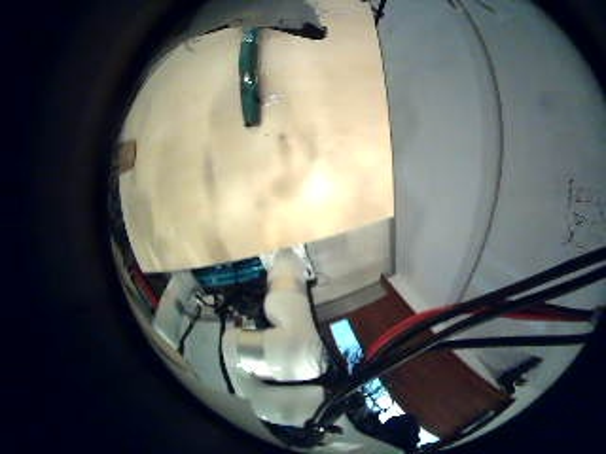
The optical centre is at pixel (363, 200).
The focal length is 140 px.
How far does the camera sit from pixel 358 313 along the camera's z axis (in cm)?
125.4

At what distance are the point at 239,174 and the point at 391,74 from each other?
1188 mm

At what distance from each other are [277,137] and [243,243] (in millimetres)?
267

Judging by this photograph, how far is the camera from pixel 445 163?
73.1cm

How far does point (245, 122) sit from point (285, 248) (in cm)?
33.8

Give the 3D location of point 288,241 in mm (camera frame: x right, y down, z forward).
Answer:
(-189, 104, 324)

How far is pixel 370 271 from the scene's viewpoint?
1.418 m

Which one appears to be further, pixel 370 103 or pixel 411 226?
pixel 411 226

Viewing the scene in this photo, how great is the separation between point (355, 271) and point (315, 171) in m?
1.285

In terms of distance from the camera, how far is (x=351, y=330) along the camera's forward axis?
1048 mm

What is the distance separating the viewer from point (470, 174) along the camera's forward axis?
2.011ft

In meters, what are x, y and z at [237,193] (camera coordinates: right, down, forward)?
(-0.280, -0.013, 0.248)

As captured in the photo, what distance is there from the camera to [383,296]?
55.04 inches

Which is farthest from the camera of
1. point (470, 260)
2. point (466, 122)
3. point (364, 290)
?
point (364, 290)

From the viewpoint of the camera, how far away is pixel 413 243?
1.134m

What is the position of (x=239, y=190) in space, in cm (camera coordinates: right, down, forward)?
(-27.4, -2.2, 24.9)

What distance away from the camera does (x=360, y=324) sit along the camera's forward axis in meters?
1.133

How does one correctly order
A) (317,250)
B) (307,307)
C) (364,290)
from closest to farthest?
(307,307) → (317,250) → (364,290)

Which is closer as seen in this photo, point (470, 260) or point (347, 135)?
point (347, 135)

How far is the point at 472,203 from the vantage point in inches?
24.90

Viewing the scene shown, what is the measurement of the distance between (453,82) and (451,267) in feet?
3.651

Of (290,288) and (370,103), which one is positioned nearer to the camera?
(290,288)

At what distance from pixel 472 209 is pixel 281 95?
901mm
